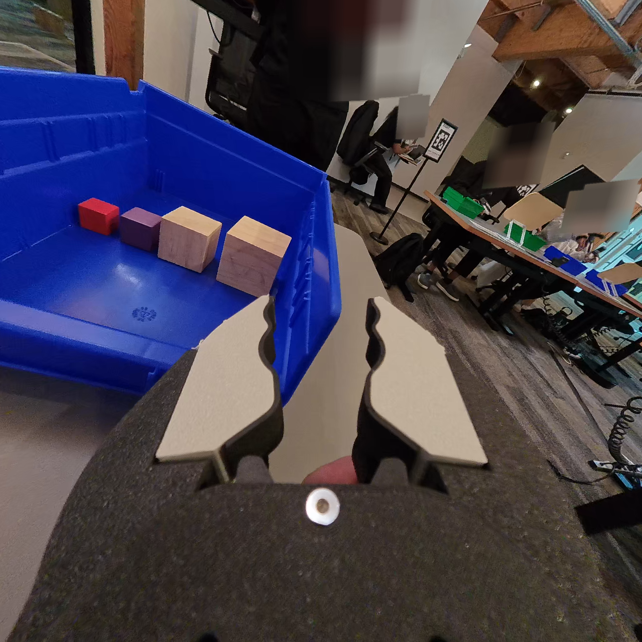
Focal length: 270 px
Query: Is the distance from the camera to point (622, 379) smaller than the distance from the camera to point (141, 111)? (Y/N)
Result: N
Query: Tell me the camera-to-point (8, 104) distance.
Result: 16.3 cm
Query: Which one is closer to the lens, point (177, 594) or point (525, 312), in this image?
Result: point (177, 594)
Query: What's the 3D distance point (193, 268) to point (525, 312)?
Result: 394.0 cm
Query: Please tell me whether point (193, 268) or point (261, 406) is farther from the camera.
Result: point (193, 268)
